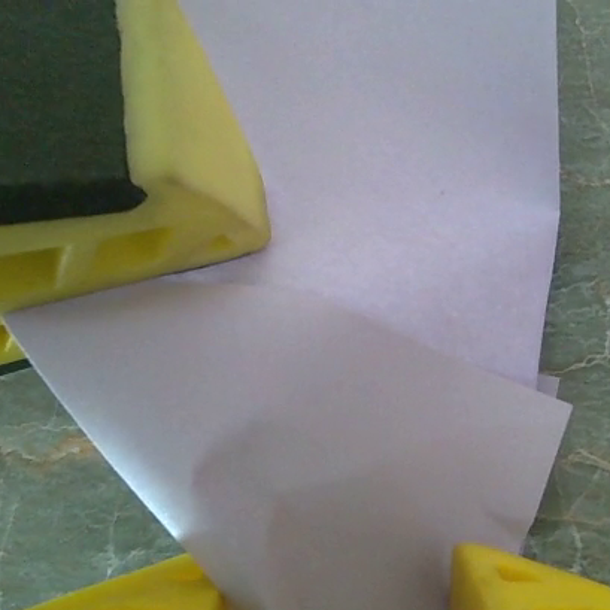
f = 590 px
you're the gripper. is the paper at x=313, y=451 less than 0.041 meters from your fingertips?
yes
